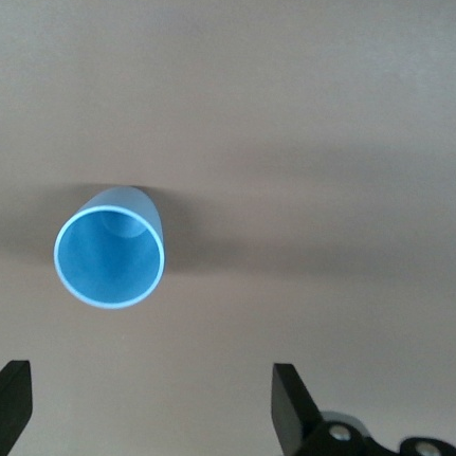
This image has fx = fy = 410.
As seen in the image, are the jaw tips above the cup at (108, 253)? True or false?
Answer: False.
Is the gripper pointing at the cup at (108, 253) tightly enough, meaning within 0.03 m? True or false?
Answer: False
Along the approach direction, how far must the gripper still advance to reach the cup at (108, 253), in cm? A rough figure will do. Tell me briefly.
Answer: The axial distance from the jaws to the cup at (108, 253) is 21 cm.
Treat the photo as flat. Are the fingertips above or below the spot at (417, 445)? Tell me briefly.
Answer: The fingertips appear above the spot at (417, 445) in the photo.
